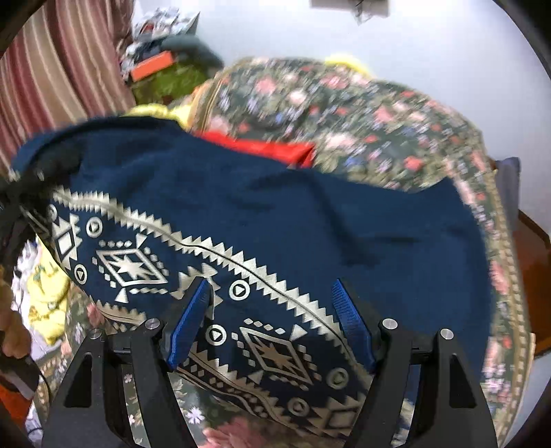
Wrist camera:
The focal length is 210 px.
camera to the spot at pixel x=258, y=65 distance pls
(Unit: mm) 399 millimetres
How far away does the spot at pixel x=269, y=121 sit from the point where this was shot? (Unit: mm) 377 millimetres
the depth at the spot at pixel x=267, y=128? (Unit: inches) 15.1 inches
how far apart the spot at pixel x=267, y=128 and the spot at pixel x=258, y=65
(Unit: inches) 7.8 inches
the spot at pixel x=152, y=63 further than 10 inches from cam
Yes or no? yes
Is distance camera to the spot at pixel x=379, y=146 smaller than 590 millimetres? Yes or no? yes
